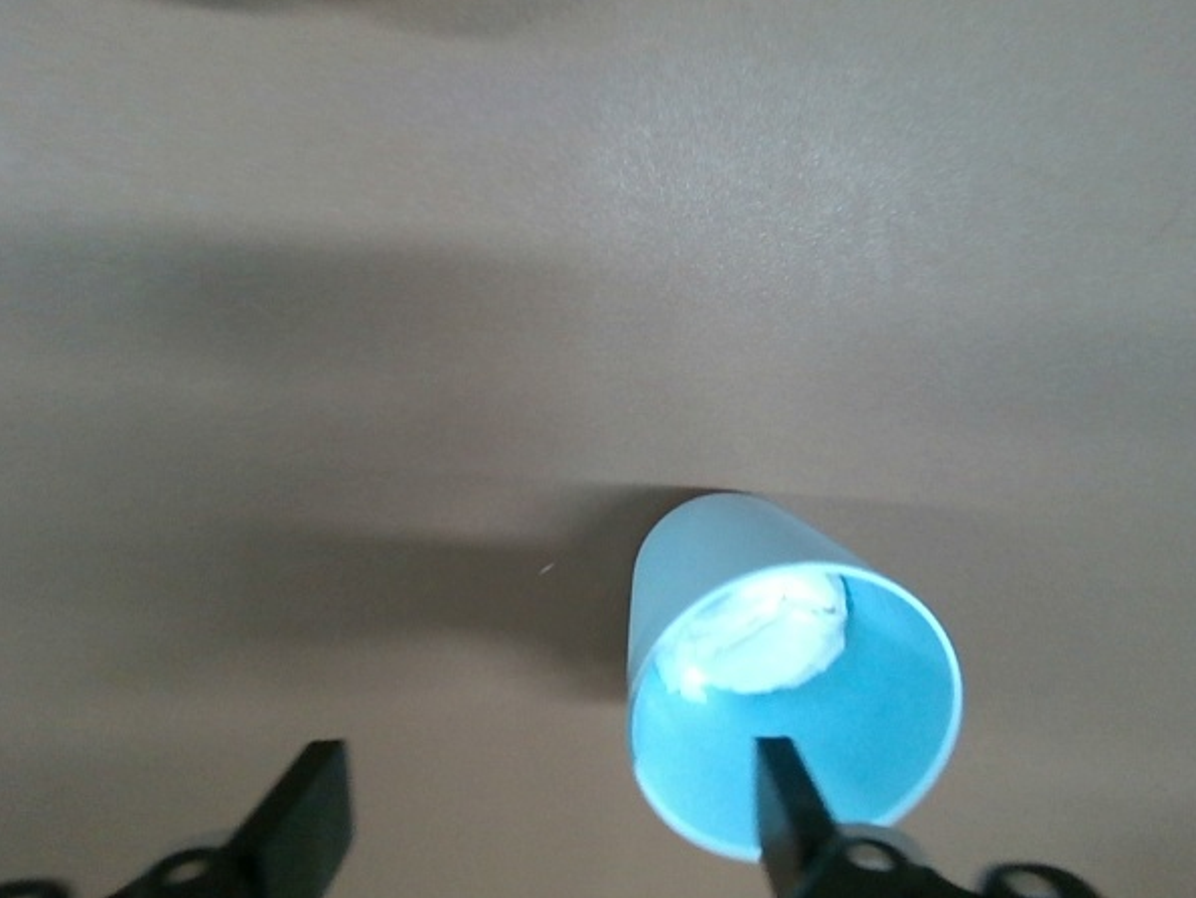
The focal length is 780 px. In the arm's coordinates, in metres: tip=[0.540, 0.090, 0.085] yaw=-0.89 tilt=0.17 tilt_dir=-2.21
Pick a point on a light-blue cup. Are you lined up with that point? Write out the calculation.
Light-blue cup: pixel (874, 715)
Where the gripper would land: (556, 587)
Error right in the image: about 0.086 m
Error up in the image: about -0.018 m
Image right, in the arm's axes = (cos(yaw), sin(yaw)) = (cos(-0.89), sin(-0.89)) = (0.629, -0.777)
Image up, in the arm's axes = (-sin(yaw), cos(yaw)) = (0.777, 0.629)
Move = error right * image right + error up * image up = 0.086 * (0.629, -0.777) + (-0.018) * (0.777, 0.629) = (0.040, -0.078) m
New position = tip + move = (0.540, 0.090) + (0.040, -0.078) = (0.580, 0.012) m
Length of the move = sqrt(0.040^2 + (-0.078)^2) = 0.088 m
Lined up (within 0.02 m)? 0.088 >= 0.02, so no
